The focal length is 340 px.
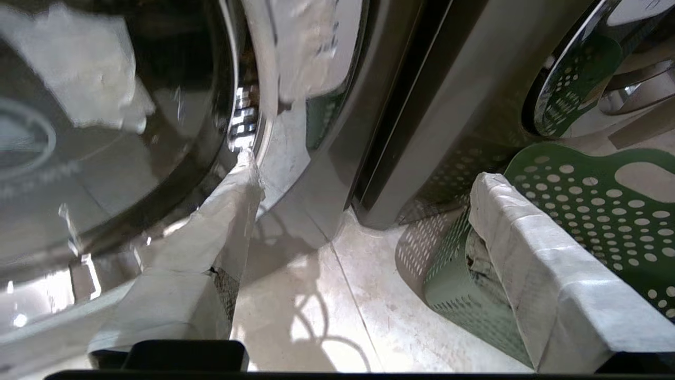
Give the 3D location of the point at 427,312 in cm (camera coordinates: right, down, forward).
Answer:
(17.8, 23.6, 69.2)

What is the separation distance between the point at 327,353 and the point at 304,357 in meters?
0.04

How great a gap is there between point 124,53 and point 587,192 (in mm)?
623

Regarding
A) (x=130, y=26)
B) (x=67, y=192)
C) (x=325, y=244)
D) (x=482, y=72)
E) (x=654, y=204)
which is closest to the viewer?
(x=130, y=26)

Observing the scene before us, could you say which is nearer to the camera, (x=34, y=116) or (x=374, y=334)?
(x=34, y=116)

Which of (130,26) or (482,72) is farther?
(482,72)

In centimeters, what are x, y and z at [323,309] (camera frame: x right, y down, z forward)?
(-3.0, 22.2, 67.0)

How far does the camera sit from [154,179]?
0.23 metres

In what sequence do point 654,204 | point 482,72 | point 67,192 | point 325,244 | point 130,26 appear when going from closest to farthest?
1. point 130,26
2. point 67,192
3. point 482,72
4. point 654,204
5. point 325,244

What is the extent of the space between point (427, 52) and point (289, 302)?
529mm

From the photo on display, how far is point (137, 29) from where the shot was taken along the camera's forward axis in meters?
0.14

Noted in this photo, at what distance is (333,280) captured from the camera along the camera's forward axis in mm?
695

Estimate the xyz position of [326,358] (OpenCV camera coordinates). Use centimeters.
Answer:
(-2.3, 30.1, 63.7)

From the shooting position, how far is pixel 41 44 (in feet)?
0.43

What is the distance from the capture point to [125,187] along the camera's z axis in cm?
22.8

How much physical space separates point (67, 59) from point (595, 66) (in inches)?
17.28

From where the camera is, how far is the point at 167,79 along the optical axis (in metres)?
0.17

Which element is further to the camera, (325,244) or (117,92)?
(325,244)

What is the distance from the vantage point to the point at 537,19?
24.9 centimetres

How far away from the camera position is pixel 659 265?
550 mm

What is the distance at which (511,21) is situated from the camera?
0.25 meters

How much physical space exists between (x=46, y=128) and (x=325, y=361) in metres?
0.59

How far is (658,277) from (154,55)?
0.74m
